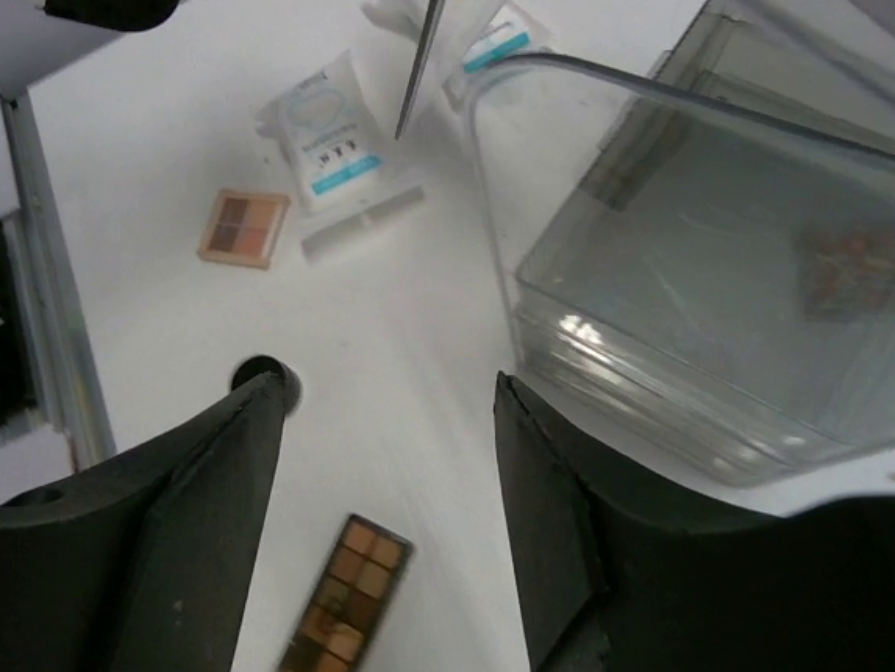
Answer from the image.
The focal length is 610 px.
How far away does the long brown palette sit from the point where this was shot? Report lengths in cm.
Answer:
Measured from the camera, the long brown palette is 41.2 cm away.
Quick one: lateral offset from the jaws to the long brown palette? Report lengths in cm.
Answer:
Taken left-right from the claw, the long brown palette is located 4.0 cm left.
